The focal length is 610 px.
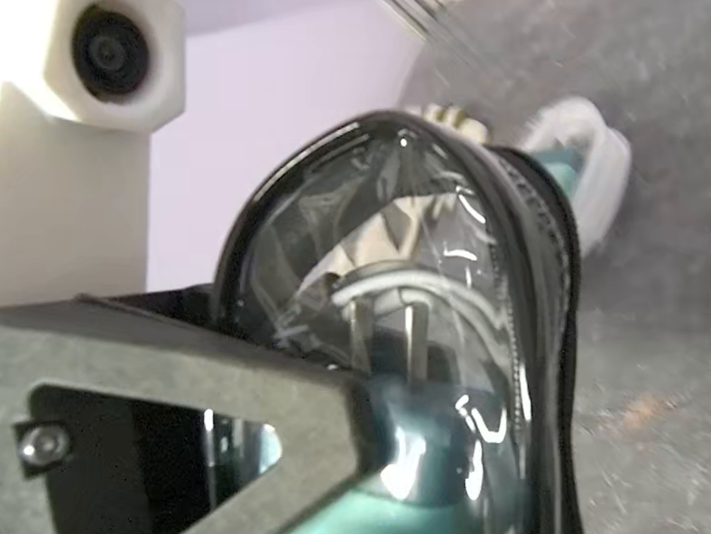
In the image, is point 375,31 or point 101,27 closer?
point 101,27

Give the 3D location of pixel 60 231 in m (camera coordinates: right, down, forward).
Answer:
(-0.058, -0.006, 0.141)

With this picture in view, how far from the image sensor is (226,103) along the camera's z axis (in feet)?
2.15

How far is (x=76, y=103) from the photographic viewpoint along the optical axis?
0.13m

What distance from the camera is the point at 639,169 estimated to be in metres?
0.33

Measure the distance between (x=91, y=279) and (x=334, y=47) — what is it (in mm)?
602

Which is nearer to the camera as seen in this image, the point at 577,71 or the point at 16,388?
the point at 16,388

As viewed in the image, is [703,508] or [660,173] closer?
[703,508]

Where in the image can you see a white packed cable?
[401,283]

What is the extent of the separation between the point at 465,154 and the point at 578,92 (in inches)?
14.48

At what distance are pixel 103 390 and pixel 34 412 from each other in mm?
14

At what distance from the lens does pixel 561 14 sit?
0.48m

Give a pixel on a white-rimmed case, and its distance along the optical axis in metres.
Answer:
(581,159), 0.331 metres

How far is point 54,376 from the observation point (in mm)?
109

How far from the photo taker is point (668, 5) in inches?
14.63

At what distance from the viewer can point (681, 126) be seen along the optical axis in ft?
1.05

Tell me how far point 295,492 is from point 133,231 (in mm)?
80

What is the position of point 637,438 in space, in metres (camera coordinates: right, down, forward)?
(0.133, 0.075, 0.262)

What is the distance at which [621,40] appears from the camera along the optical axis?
0.40m
